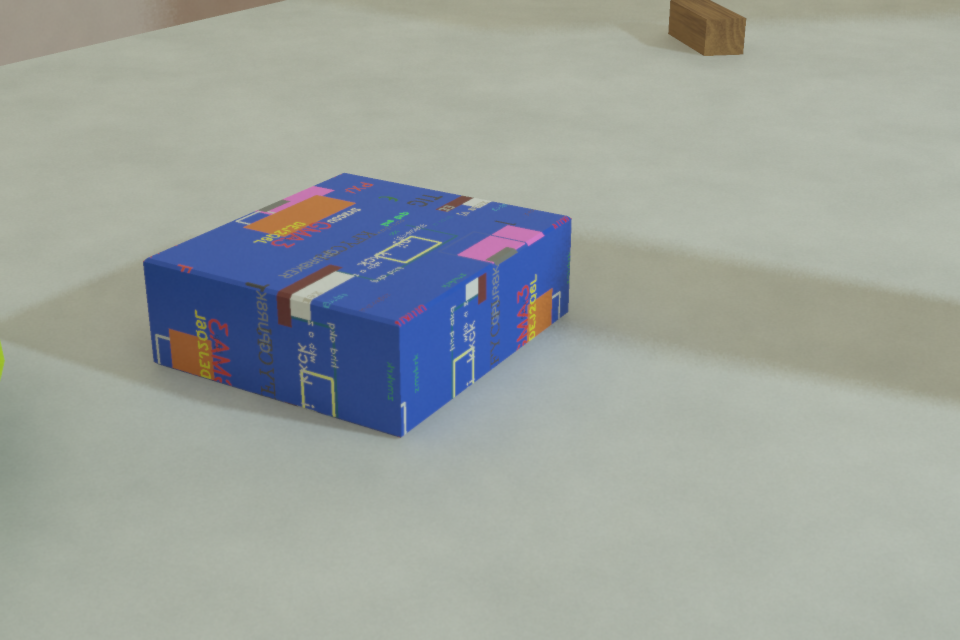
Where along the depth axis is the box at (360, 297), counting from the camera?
10.8 inches.
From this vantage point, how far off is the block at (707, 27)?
24.1 inches.
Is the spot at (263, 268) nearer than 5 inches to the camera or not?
No.
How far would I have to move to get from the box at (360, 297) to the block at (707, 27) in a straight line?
15.2 inches.
